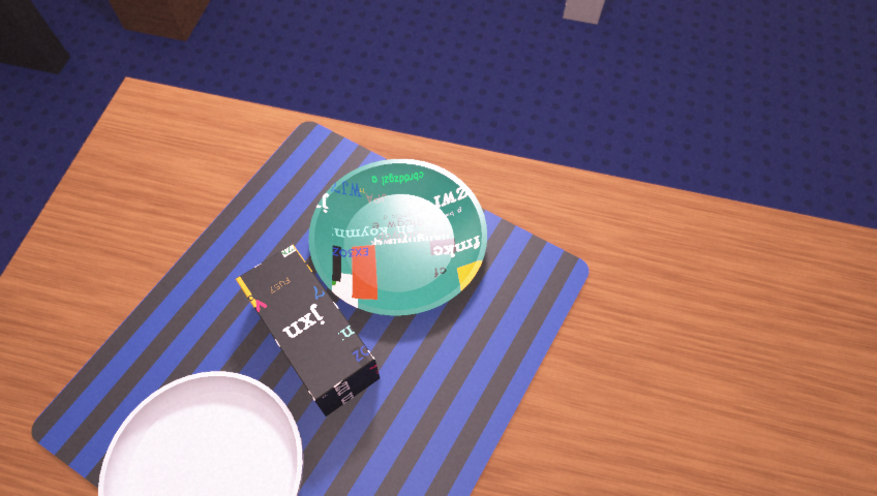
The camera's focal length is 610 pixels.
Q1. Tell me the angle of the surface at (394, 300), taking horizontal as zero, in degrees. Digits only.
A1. 35

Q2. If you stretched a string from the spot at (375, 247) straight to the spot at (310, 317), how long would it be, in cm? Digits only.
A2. 10.9

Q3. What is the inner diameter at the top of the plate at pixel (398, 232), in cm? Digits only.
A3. 14.7

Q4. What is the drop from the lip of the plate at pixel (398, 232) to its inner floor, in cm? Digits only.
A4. 1.7

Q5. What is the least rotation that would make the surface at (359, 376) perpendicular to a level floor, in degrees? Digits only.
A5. 1

